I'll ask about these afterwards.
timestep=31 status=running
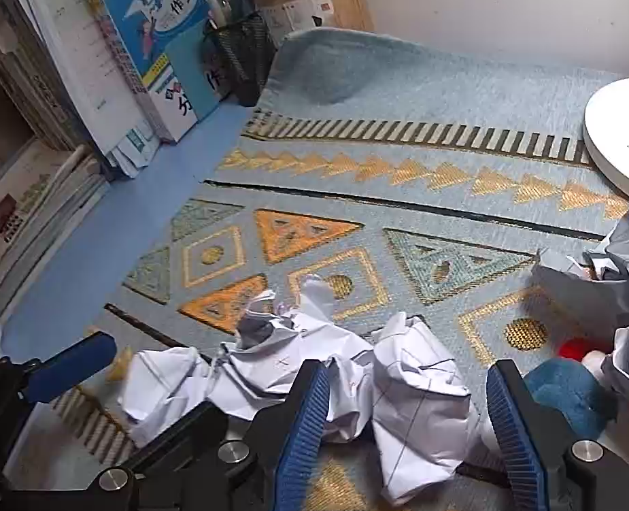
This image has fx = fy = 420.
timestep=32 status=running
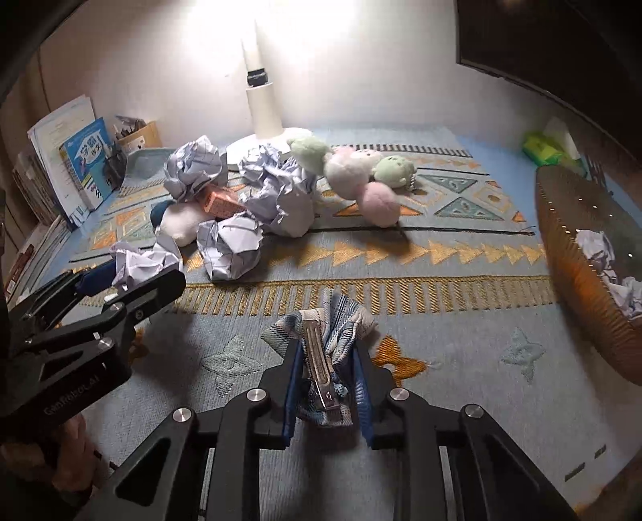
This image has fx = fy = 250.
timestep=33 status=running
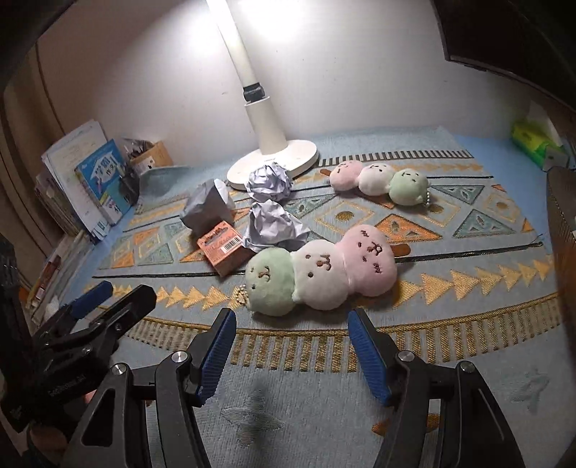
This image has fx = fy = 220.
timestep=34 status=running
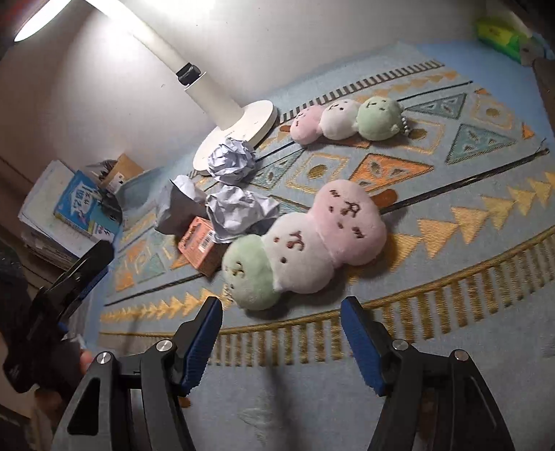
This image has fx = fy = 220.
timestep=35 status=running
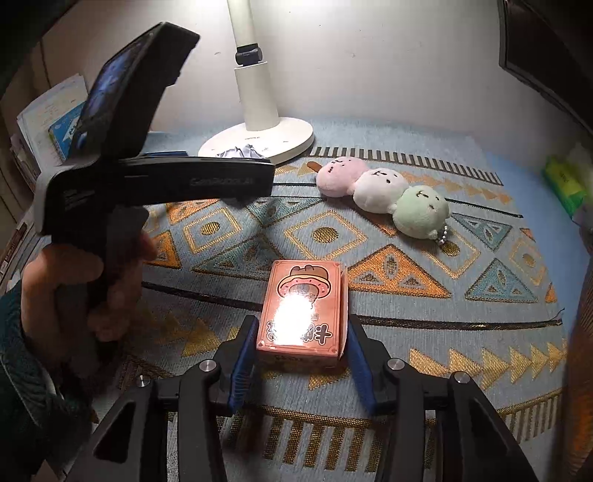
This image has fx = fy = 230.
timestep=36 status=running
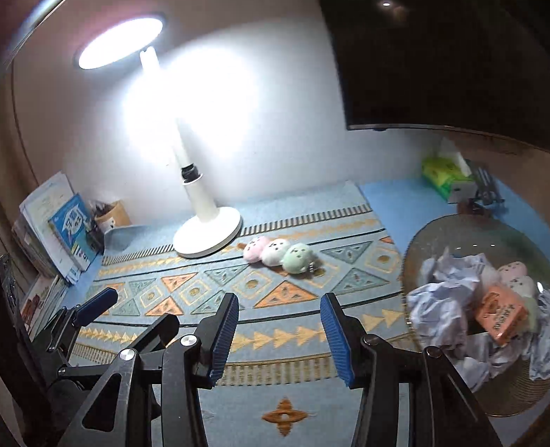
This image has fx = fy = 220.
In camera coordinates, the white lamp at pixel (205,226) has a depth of 45 cm.
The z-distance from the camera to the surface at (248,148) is 47 cm.
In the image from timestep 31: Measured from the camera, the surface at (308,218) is 27 cm away.
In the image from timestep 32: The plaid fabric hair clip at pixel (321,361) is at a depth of 12 cm.
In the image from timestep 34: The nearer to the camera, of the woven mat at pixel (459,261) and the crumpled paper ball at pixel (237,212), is the woven mat.
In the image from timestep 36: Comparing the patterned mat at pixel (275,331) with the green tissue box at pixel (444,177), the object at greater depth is the green tissue box.
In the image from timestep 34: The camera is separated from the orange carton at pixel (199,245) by 20 cm.
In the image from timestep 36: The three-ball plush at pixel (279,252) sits 32 cm from the camera.
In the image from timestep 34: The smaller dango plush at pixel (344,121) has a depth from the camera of 18 cm.
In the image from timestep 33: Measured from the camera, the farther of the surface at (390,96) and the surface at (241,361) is the surface at (390,96).
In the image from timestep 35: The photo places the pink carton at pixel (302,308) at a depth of 11 cm.
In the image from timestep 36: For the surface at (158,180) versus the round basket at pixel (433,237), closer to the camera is the round basket at pixel (433,237).
